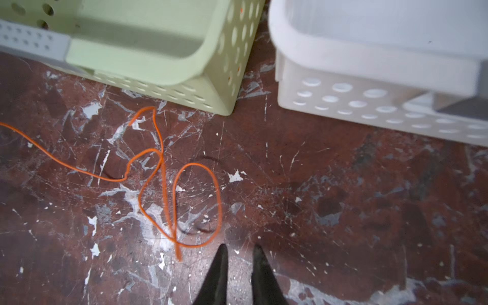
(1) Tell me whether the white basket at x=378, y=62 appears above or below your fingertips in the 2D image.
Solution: above
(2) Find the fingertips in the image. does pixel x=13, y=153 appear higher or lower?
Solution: higher
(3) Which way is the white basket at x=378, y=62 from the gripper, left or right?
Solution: right
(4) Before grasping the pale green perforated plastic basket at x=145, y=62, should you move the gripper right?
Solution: no
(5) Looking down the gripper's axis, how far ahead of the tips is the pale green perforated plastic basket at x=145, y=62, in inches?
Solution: 0.5 in
